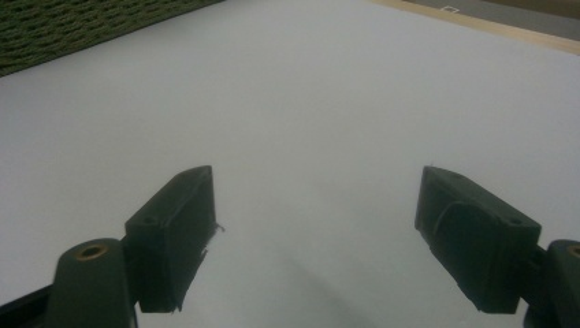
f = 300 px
how about the spot at pixel (320, 181), is it farther than 18 in from the camera -> No.
Compute the depth of the basket located at (82, 28) in camera coordinates. Tell me briefly. -> Roughly 13.3 in.
What depth does the camera see the spot at pixel (264, 290) at? Answer in a sentence. -> I'd estimate 5.9 in.
Does the spot at pixel (499, 29) lie beyond 8 in of the camera? -> Yes.
Is the spot at pixel (527, 291) farther from the camera than the spot at pixel (174, 32), or is it the other way around? Tell me briefly. -> the spot at pixel (174, 32)
how far away is the basket located at (82, 28) from the spot at pixel (264, 290)
Tell me briefly. -> 14.5 in
